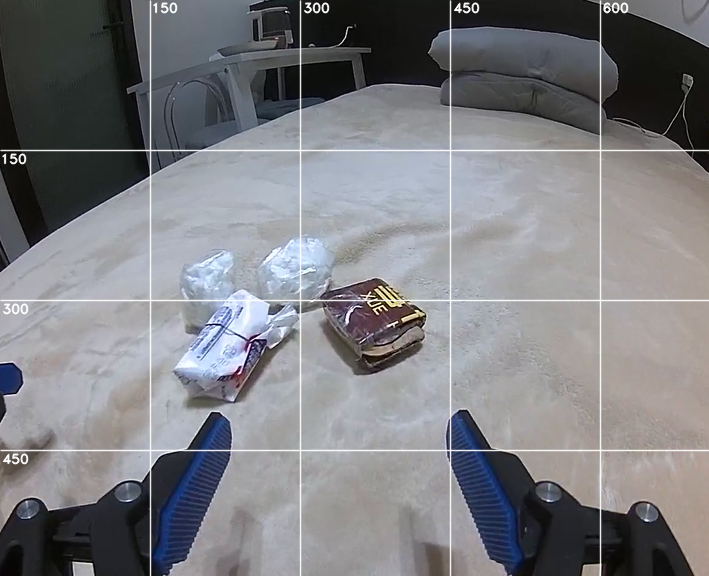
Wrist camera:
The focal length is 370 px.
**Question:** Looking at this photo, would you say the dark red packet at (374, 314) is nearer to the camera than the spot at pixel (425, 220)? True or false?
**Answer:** True

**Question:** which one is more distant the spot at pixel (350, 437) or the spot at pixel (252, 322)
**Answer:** The spot at pixel (252, 322)

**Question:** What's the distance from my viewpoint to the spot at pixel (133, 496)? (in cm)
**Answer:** 6.1 centimetres

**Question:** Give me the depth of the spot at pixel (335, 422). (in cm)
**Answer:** 19.6 centimetres

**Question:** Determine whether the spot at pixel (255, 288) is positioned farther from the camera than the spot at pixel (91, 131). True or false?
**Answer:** False

